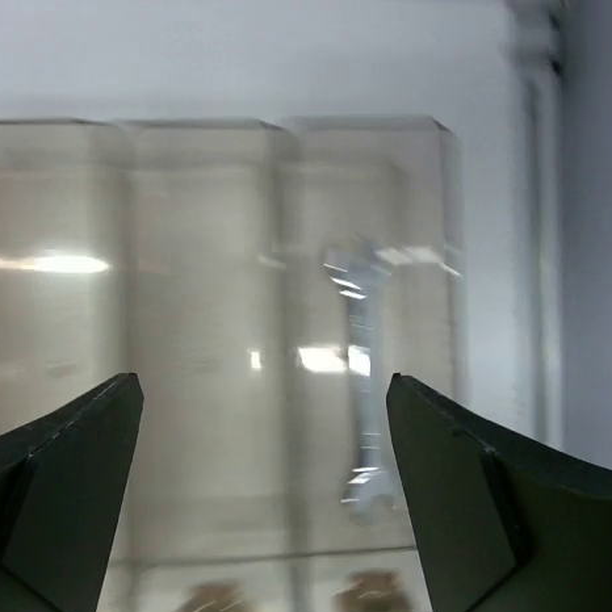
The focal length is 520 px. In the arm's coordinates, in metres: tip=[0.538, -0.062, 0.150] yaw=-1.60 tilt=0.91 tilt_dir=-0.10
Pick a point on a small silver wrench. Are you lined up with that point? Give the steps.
Small silver wrench: at (360, 272)
Going straight down, the gripper lands at: (242, 364)
Gap right in the image ≈ 0.067 m
Gap up in the image ≈ 0.051 m
Image right, in the arm's axes = (cos(yaw), sin(yaw)) = (cos(-1.60), sin(-1.60)) = (-0.029, -1.000)
Image up, in the arm's axes = (-sin(yaw), cos(yaw)) = (1.000, -0.029)
Move = gap right × image right + gap up × image up = 0.067 × (-0.029, -1.000) + 0.051 × (1.000, -0.029) = (0.049, -0.068) m
Target = tip + move = (0.538, -0.062) + (0.049, -0.068) = (0.587, -0.130) m
Distance to move = √(0.049² + (-0.068)²) = 0.084 m
Lined up (within 0.02 m)? 0.084 ≥ 0.02, so no
